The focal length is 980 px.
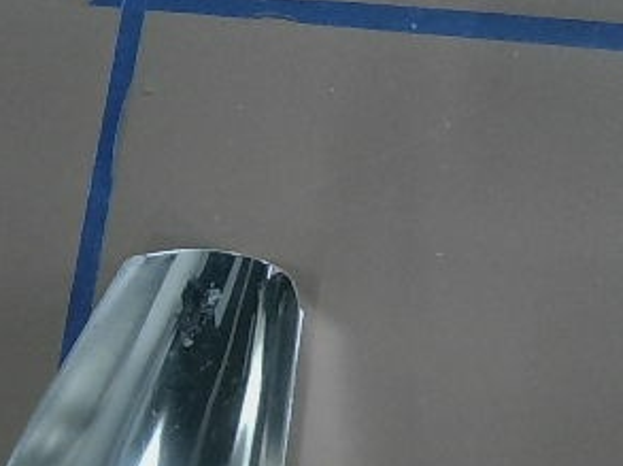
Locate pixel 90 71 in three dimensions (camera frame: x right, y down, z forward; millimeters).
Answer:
(-87, -64, 407)

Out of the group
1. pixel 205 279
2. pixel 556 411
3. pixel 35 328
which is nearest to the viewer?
pixel 556 411

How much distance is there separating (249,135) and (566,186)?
0.123 m

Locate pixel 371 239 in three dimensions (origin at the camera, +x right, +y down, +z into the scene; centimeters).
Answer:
(2.2, 0.2, 36.5)

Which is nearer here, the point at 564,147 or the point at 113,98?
the point at 564,147

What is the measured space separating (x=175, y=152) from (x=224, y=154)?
2.0cm

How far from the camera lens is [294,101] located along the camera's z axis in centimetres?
38.0

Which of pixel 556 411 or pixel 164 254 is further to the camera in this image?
pixel 164 254

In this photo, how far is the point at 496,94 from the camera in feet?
1.171

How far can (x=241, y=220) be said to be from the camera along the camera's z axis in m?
0.382

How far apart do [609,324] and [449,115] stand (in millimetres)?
96

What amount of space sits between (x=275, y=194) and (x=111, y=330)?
0.255ft

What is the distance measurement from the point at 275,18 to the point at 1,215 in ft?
0.444

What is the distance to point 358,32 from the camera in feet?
1.232

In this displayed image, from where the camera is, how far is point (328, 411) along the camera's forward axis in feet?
1.192

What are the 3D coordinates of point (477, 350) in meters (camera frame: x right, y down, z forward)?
(0.059, 0.042, 0.349)

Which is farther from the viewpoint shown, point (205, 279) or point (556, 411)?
point (205, 279)

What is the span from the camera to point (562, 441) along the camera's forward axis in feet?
1.104

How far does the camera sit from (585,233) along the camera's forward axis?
34.2cm

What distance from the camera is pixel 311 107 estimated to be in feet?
1.239

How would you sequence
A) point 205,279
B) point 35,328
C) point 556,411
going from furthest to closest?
point 35,328 → point 205,279 → point 556,411

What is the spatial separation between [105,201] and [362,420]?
0.134 metres

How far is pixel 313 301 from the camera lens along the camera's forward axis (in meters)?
0.370
